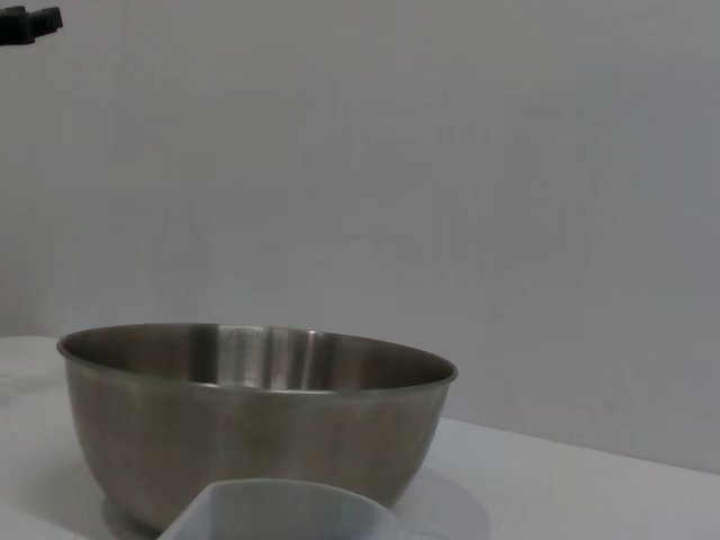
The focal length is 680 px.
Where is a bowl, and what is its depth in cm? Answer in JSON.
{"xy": [253, 417], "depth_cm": 32.3}
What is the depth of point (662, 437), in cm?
57.7
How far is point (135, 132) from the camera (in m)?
0.807
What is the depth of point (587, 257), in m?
0.594
